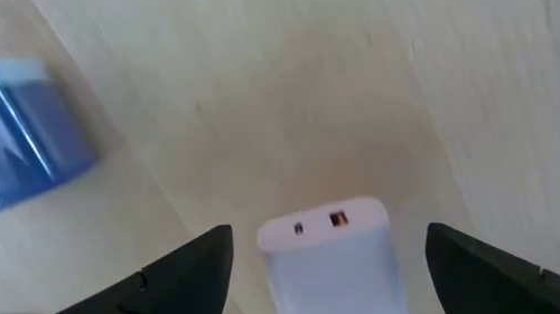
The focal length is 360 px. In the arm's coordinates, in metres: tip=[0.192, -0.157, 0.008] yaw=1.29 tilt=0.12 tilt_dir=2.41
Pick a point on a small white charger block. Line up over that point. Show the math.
Small white charger block: pixel (334, 276)
Where the gripper would land: (335, 240)
Gap right in the image ≈ 0.000 m
Gap up in the image ≈ -0.010 m
Image right, in the arm's axes = (cos(yaw), sin(yaw)) = (cos(1.29), sin(1.29)) = (0.277, 0.961)
Image up, in the arm's axes = (-sin(yaw), cos(yaw)) = (-0.961, 0.277)
Move = gap right * image right + gap up * image up = 0.000 * (0.277, 0.961) + (-0.010) * (-0.961, 0.277) = (0.010, -0.003) m
New position = tip + move = (0.192, -0.157) + (0.010, -0.003) = (0.202, -0.160) m
Distance to move = sqrt(0.010^2 + (-0.003)^2) = 0.010 m
Lined up before the move (within 0.02 m)? 0.010 < 0.02, so yes
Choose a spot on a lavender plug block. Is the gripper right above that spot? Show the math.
Lavender plug block: pixel (10, 136)
Where the gripper would land: (335, 240)
Gap right in the image ≈ -0.084 m
Gap up in the image ≈ 0.032 m
Image right, in the arm's axes = (cos(yaw), sin(yaw)) = (cos(1.29), sin(1.29)) = (0.277, 0.961)
Image up, in the arm's axes = (-sin(yaw), cos(yaw)) = (-0.961, 0.277)
Move = gap right * image right + gap up * image up = -0.084 * (0.277, 0.961) + 0.032 * (-0.961, 0.277) = (-0.054, -0.072) m
New position = tip + move = (0.192, -0.157) + (-0.054, -0.072) = (0.138, -0.229) m
Distance to move = sqrt((-0.054)^2 + (-0.072)^2) = 0.090 m
Lined up (within 0.02 m)? 0.090 >= 0.02, so no
